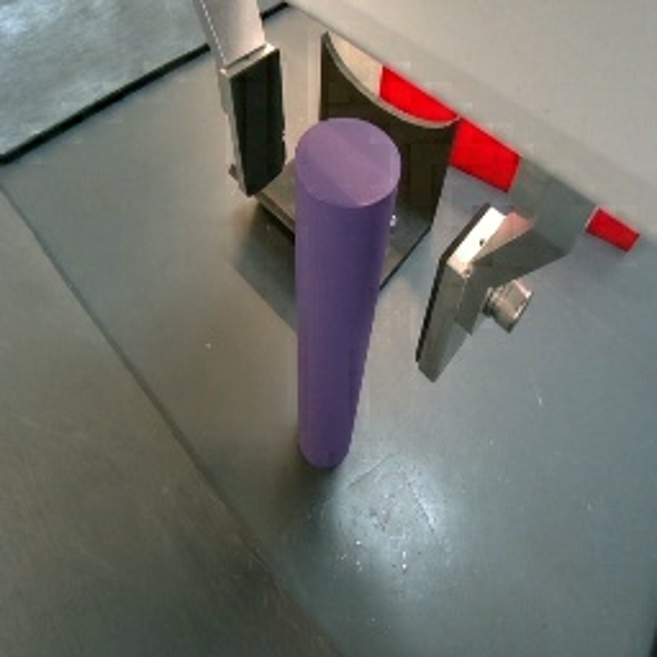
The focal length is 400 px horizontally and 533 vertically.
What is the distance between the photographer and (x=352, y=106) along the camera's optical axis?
315mm

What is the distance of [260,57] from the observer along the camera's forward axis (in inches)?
5.67

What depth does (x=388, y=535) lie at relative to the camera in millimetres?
218

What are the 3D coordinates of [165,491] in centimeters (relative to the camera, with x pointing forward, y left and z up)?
(19.5, 7.6, -6.0)

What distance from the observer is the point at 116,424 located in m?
0.21

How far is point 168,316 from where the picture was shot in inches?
10.85

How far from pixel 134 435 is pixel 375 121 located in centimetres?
23.5

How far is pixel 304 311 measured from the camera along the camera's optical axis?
0.15 metres

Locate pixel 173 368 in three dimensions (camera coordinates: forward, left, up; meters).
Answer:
(0.258, 0.096, -0.019)

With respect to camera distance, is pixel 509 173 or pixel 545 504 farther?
pixel 509 173

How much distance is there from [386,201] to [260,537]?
0.16 metres

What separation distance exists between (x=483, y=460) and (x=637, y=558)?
0.283 feet

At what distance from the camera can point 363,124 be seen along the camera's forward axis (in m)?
0.13

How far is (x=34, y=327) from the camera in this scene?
0.22m

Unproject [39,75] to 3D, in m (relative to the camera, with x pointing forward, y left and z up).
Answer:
(0.346, 0.246, 0.166)

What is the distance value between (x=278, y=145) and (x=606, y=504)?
23.6 centimetres

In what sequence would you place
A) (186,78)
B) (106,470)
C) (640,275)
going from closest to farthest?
(106,470) < (640,275) < (186,78)

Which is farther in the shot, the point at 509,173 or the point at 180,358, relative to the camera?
the point at 509,173

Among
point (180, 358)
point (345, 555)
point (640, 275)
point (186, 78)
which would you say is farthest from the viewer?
point (186, 78)

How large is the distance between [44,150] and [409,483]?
36.4 cm

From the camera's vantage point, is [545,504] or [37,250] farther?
[37,250]

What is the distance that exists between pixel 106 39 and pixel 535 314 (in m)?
0.42

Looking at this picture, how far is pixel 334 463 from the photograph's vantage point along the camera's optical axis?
0.23 metres
